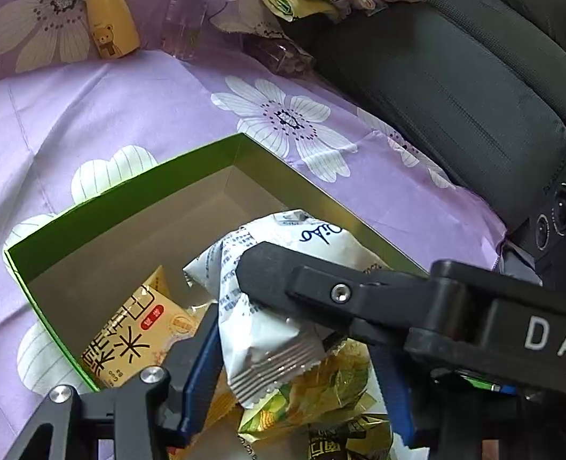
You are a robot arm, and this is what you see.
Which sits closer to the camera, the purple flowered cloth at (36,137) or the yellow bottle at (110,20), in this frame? The purple flowered cloth is nearer.
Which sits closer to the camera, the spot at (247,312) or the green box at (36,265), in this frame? The spot at (247,312) is nearer.
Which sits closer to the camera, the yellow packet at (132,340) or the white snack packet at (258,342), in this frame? The white snack packet is nearer.
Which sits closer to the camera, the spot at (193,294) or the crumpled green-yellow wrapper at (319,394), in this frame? The crumpled green-yellow wrapper at (319,394) is nearer.
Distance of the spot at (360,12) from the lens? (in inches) Close to 26.8 in.
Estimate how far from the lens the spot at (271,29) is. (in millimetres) I'd estimate 596 mm.
